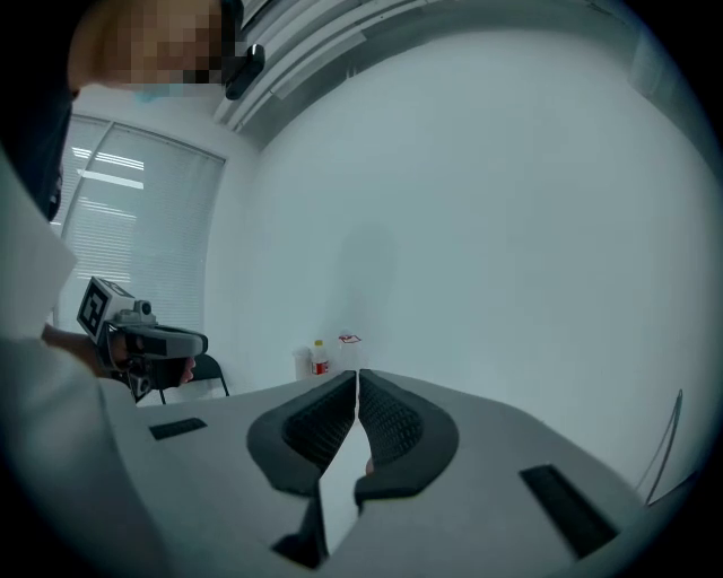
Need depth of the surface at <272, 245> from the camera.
It's about 91.2 centimetres away.

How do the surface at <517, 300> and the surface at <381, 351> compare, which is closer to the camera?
The surface at <517, 300> is closest.

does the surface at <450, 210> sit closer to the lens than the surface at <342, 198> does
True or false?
True.

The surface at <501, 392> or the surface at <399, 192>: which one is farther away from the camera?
The surface at <399, 192> is deeper.

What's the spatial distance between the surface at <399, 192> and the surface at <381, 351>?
It's about 53.5 centimetres.

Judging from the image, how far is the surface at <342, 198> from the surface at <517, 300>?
Looks like 69.8 centimetres.

